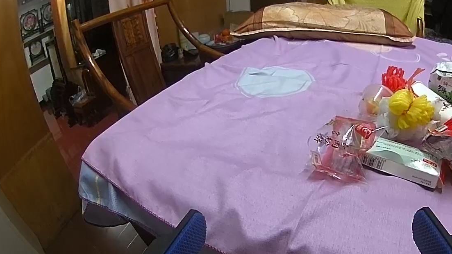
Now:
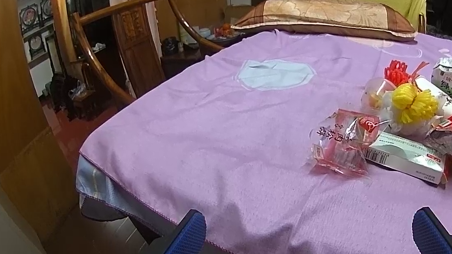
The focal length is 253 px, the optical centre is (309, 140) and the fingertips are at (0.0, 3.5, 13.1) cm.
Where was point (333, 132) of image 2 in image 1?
[331, 139]
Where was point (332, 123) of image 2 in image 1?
[329, 130]
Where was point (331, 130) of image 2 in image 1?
[328, 137]
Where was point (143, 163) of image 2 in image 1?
[145, 170]
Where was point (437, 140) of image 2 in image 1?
[433, 145]
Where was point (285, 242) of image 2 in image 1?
[284, 246]
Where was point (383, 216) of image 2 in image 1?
[380, 220]
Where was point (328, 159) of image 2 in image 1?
[325, 165]
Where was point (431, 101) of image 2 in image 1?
[427, 107]
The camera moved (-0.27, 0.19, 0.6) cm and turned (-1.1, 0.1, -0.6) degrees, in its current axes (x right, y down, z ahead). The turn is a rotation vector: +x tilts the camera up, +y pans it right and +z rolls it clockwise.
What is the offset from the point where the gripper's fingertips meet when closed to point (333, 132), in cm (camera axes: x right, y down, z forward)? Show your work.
Match in image 1: (331, 139)
Lens distortion: small
With the camera's turn undone = (331, 139) rotated by (1.1, -0.1, 0.6) degrees = (331, 134)
Parallax in x = 331 - 333 = -2 px, too small to triangulate
Estimated depth ≈ 24.1 cm
Right of the camera = (x - centre x) * depth / focal length = (333 - 309) * 24.1 / 253 = 2.3 cm
Down from the camera = (y - centre y) * depth / focal length = (132 - 140) * 24.1 / 253 = -0.8 cm
From the fingertips = (right, down, depth) - fingertips = (2.3, -0.8, 24.1) - (0.0, 3.5, 13.1) = (2.3, -4.3, 11.0) cm
Between the fingers? no
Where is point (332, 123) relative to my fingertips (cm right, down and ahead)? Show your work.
Match in image 1: (329, 130)
Lens distortion: small
With the camera's turn undone = (329, 130) rotated by (1.1, -0.1, 0.6) degrees = (329, 125)
Parallax in x = 329 - 332 = -3 px, too small to triangulate
Estimated depth ≈ 24.6 cm
Right of the camera = (x - centre x) * depth / focal length = (332 - 309) * 24.6 / 253 = 2.2 cm
Down from the camera = (y - centre y) * depth / focal length = (123 - 140) * 24.6 / 253 = -1.7 cm
From the fingertips = (right, down, depth) - fingertips = (2.2, -1.7, 24.6) - (0.0, 3.5, 13.1) = (2.2, -5.2, 11.5) cm
Between the fingers? no
